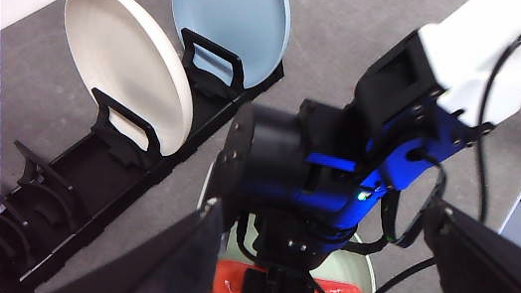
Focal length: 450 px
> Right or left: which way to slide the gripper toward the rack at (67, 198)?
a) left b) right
a
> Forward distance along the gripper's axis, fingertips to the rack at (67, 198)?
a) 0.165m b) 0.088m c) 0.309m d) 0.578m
c
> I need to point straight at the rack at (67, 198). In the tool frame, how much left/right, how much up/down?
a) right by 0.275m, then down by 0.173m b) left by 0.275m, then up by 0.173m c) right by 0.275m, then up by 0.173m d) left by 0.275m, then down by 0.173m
d
